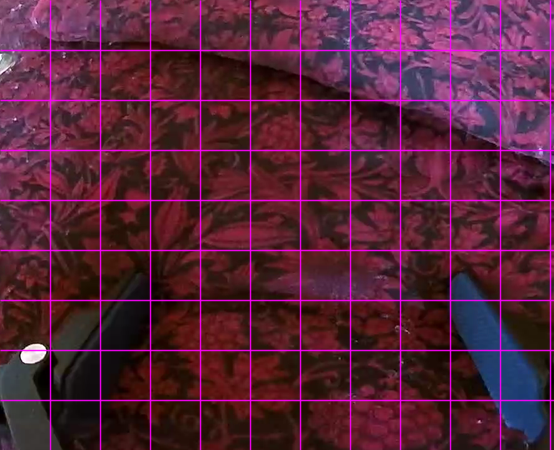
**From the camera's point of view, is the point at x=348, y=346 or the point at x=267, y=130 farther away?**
point at x=267, y=130

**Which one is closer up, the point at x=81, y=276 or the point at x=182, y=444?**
point at x=182, y=444

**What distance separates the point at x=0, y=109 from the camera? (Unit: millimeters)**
139

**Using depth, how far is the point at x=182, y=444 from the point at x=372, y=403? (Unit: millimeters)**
44

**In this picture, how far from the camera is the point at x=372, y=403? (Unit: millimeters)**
82

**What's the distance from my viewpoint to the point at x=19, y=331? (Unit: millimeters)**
87

